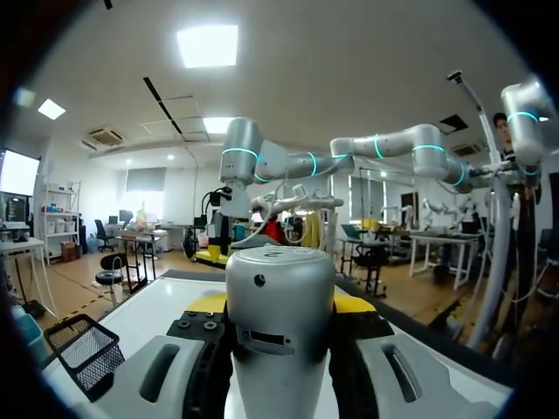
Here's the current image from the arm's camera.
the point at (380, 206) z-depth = 4.6 meters
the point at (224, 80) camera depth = 1.7 meters
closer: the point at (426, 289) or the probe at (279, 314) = The probe at (279, 314)
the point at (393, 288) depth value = 2.2 meters
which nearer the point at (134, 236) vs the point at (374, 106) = The point at (134, 236)
